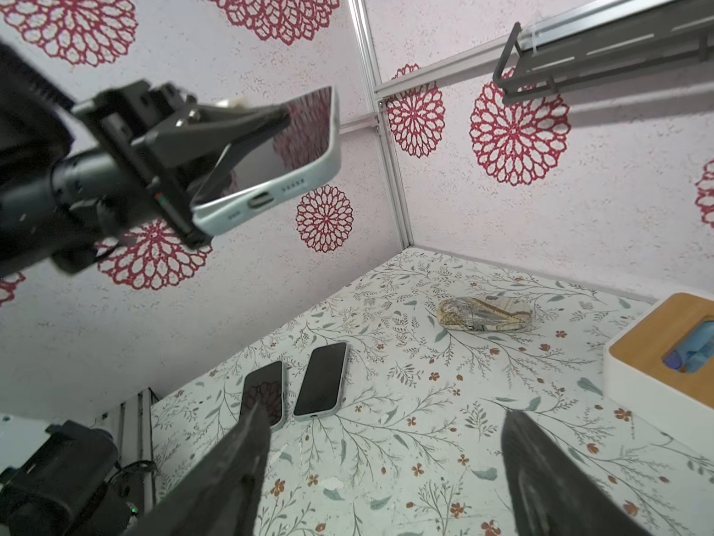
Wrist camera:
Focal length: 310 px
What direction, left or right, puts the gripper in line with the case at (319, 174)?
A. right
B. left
B
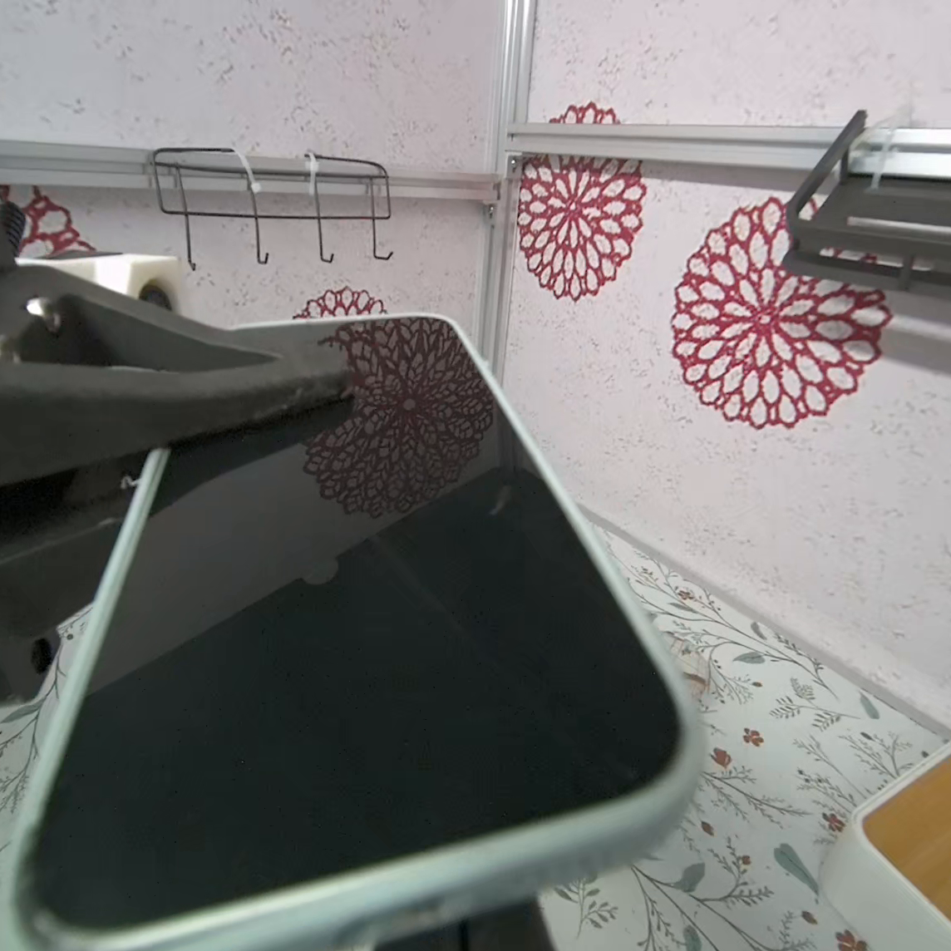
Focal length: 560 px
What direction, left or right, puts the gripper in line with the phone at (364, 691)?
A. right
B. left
B
